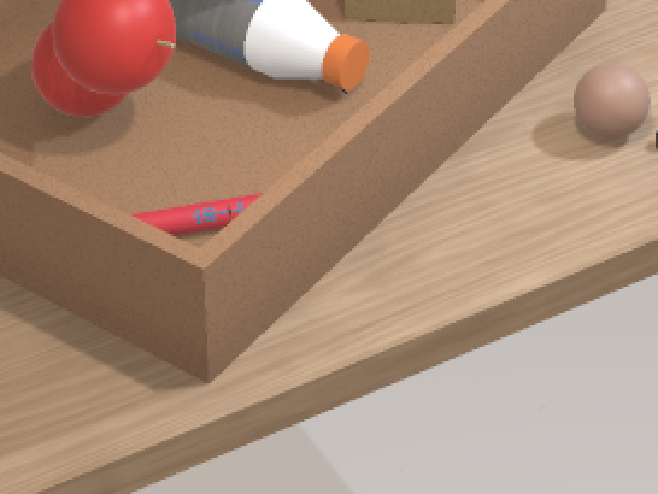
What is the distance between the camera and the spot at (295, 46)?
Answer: ~1126 millimeters.
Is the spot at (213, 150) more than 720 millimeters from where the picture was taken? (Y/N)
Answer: Y.
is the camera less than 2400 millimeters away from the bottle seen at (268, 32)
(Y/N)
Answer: Y.
